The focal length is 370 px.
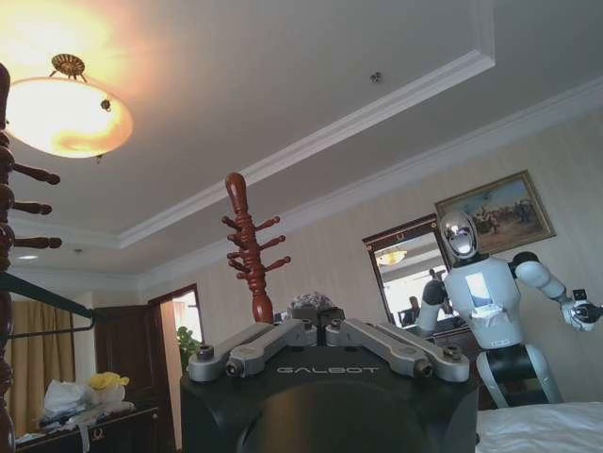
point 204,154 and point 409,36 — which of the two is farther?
point 204,154

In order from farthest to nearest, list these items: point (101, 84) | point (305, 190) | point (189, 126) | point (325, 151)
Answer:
point (305, 190)
point (325, 151)
point (189, 126)
point (101, 84)

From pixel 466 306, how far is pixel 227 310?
338.7cm

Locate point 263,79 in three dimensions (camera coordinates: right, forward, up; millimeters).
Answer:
(-211, 2341, 952)

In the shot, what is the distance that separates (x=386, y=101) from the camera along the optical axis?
280.4 centimetres

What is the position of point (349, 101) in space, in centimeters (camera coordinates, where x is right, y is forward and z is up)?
(39.2, 274.9, 95.5)

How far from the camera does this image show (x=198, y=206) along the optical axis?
3.650 metres

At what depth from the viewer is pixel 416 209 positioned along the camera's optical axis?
3581 mm

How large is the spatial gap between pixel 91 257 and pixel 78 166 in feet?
6.032

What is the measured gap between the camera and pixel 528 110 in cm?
320.7

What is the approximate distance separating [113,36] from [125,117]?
415 millimetres

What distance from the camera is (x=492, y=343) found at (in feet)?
5.240

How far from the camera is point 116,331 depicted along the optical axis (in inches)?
183.92

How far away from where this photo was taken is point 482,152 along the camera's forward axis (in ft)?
11.053

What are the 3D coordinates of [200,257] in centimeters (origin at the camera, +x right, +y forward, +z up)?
(-127.6, 489.3, -36.6)

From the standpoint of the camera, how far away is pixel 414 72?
2.593 m

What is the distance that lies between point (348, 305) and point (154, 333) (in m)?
2.843

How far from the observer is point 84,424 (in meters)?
2.810

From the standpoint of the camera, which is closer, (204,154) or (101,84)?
(101,84)

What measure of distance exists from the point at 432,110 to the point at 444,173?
808 mm

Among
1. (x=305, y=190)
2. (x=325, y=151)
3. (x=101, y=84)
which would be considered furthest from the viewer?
(x=305, y=190)

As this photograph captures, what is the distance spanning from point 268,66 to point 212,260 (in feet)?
9.957

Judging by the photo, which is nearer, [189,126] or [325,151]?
[189,126]
